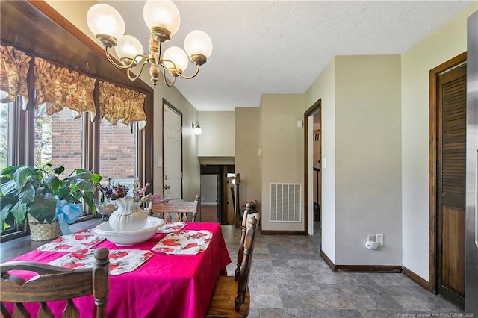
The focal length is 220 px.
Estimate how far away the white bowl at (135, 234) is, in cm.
122.5
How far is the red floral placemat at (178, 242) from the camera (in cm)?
130.1
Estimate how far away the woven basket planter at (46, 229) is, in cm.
135.3
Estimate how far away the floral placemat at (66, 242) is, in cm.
126.8
